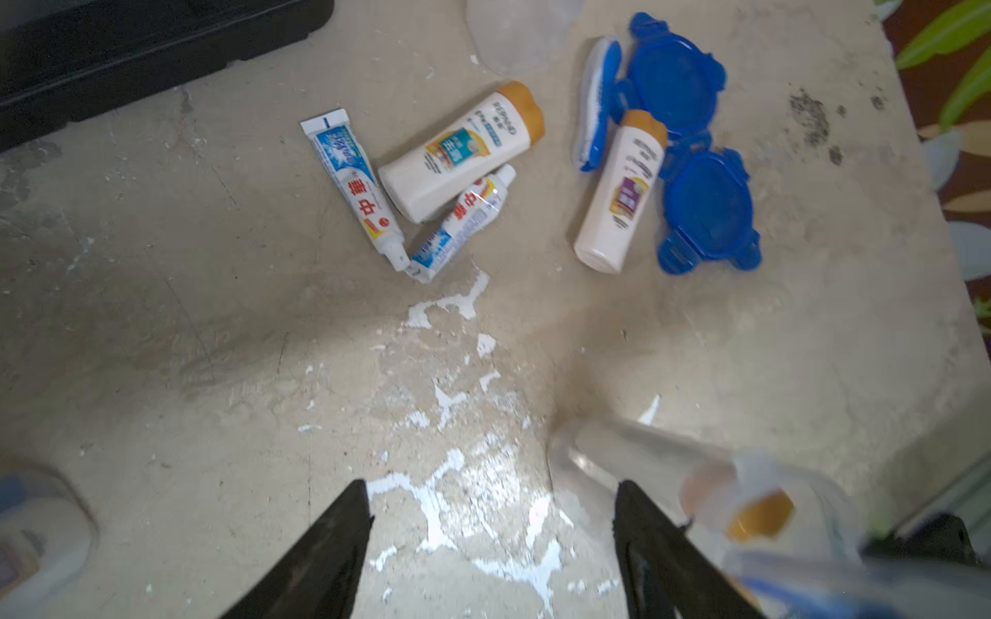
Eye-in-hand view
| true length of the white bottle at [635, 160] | 121 mm. |
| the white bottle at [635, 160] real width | 36 mm. |
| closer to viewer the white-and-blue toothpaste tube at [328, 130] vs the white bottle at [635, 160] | The white-and-blue toothpaste tube. |
